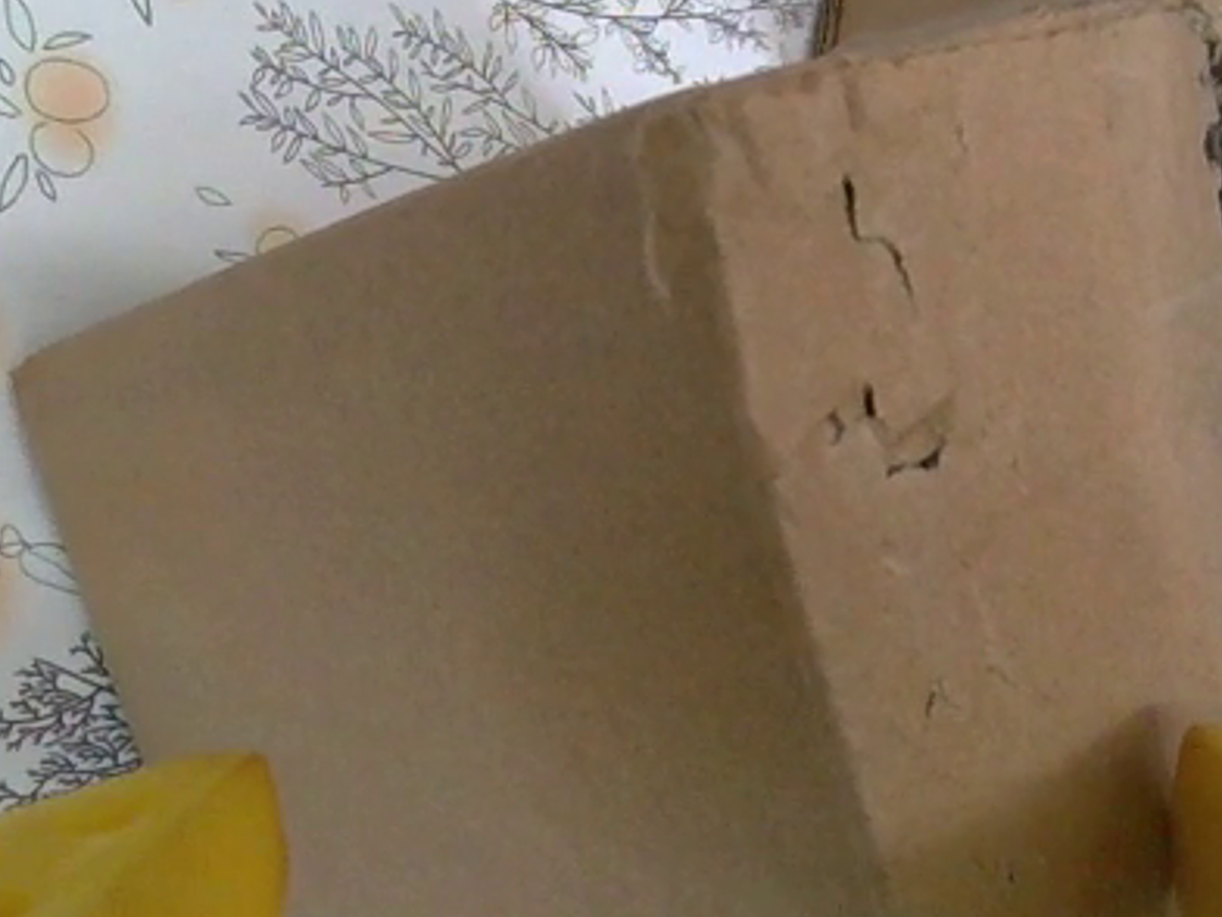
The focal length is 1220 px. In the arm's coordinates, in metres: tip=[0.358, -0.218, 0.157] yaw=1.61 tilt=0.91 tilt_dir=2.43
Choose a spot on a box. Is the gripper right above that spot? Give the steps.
Box: at (621, 547)
Going straight down, the gripper lands at: (713, 802)
Offset right in the image ≈ -0.016 m
Offset up in the image ≈ 0.020 m
Image right, in the arm's axes = (cos(yaw), sin(yaw)) = (cos(1.61), sin(1.61)) = (-0.039, 0.999)
Image up, in the arm's axes = (-sin(yaw), cos(yaw)) = (-0.999, -0.039)
Move = offset right × image right + offset up × image up = -0.016 × (-0.039, 0.999) + 0.020 × (-0.999, -0.039) = (-0.019, -0.017) m
Goal = tip + move = (0.358, -0.218) + (-0.019, -0.017) = (0.339, -0.235) m
Distance to move = √((-0.019)² + (-0.017)²) = 0.025 m
Lined up (within 0.02 m)? 0.025 ≥ 0.02, so no
